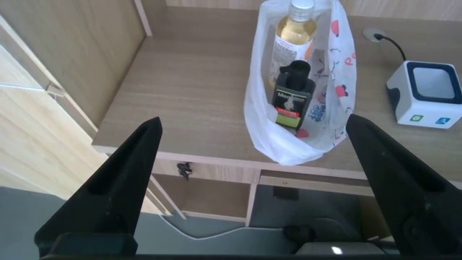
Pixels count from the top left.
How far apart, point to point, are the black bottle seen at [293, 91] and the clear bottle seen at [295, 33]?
102 millimetres.
